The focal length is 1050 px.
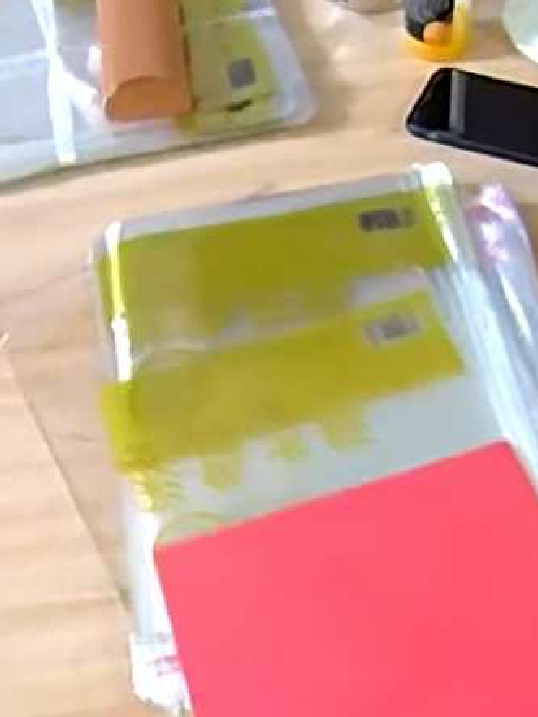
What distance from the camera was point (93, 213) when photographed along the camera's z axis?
73.8cm

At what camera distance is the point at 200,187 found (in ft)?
2.492

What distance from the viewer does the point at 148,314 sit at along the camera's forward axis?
26.33 inches

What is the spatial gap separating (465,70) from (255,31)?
0.165m

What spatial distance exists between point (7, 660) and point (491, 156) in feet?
1.493

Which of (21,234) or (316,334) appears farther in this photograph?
(21,234)

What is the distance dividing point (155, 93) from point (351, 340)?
0.820 ft

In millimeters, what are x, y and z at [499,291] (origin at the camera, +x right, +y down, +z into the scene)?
(144, -41, 646)

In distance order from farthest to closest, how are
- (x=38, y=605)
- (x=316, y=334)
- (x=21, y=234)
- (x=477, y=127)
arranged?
(x=477, y=127) → (x=21, y=234) → (x=316, y=334) → (x=38, y=605)

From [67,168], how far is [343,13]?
0.267 meters

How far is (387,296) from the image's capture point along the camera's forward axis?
0.656m

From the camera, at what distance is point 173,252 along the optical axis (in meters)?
0.706

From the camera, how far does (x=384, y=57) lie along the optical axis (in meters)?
0.828

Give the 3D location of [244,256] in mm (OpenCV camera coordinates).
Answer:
(-15, -66, 691)

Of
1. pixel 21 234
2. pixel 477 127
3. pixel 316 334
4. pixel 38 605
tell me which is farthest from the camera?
pixel 477 127

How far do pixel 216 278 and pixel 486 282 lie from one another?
17.2 centimetres

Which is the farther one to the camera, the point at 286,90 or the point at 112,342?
the point at 286,90

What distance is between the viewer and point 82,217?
0.737m

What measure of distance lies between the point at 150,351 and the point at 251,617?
200mm

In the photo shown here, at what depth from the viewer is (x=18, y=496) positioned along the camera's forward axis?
0.613 metres

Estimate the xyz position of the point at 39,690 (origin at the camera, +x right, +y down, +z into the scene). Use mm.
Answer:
(-117, 170, 538)

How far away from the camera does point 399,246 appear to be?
2.233 ft

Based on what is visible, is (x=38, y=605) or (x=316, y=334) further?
(x=316, y=334)
